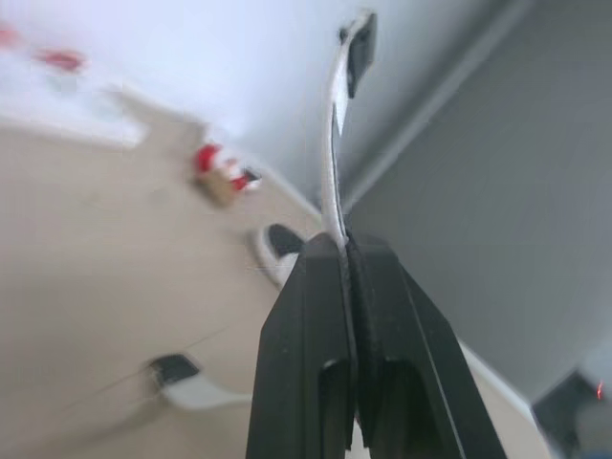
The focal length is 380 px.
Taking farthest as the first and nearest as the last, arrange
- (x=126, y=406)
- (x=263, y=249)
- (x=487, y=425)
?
(x=263, y=249) → (x=126, y=406) → (x=487, y=425)

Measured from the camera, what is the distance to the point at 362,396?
6.4cm

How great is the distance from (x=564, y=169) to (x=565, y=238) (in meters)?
0.153

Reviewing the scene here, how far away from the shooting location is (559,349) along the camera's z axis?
81.5cm

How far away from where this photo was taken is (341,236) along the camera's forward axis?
0.083 metres

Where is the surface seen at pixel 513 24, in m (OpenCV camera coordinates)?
(0.505, -0.500, 0.926)

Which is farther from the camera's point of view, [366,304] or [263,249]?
[263,249]

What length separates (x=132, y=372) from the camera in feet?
0.613

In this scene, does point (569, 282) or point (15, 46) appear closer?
point (15, 46)

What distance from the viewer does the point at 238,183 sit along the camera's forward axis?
48.5 centimetres

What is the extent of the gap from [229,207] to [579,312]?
785 millimetres

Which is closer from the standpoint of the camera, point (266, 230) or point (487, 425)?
point (487, 425)

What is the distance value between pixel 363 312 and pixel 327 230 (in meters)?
0.027

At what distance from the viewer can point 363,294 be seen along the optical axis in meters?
0.067

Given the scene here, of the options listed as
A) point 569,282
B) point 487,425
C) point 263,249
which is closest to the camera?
point 487,425

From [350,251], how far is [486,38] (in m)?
1.095

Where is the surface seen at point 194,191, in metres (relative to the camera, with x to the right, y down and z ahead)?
(-0.134, -0.042, 0.446)

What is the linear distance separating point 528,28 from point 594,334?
719 millimetres

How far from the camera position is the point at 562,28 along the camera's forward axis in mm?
870

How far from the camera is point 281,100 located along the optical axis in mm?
860

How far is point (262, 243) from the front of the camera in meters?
0.372

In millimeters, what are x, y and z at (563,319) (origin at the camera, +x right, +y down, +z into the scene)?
(554, 201, 816)
